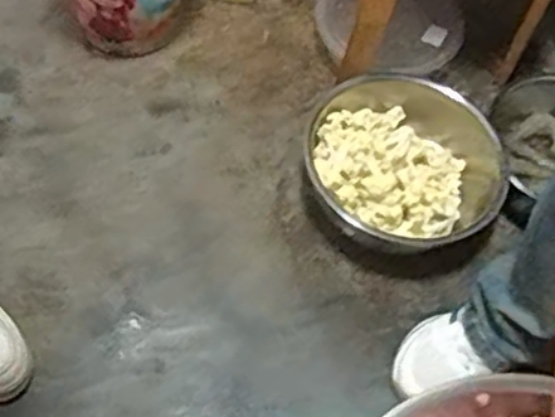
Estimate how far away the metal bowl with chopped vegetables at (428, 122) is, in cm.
106.4
